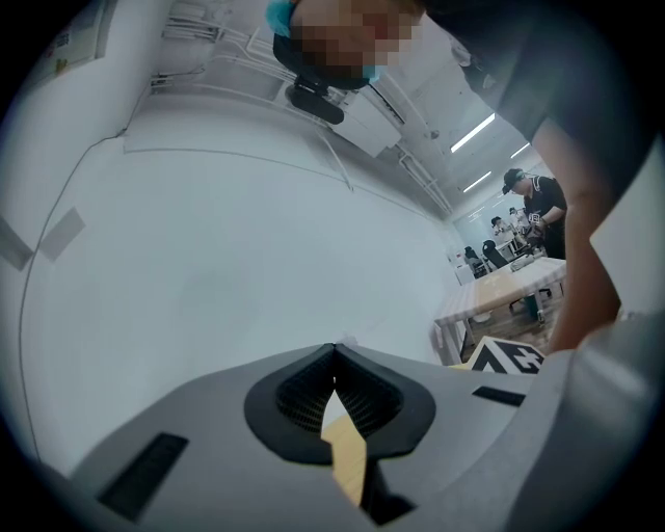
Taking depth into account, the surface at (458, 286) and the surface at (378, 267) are 2.57 m apart.
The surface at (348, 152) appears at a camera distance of 2.10 m.
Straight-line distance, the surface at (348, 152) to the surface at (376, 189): 0.87 m.
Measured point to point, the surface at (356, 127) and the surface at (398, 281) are 1.84 m apart.
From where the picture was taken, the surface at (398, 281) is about 1.14 m away.
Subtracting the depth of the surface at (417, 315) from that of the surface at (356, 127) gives 0.41 m.
